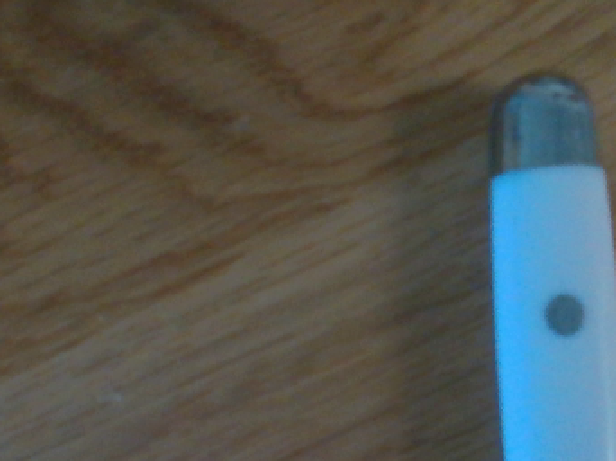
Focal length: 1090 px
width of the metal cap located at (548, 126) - 1.2 centimetres
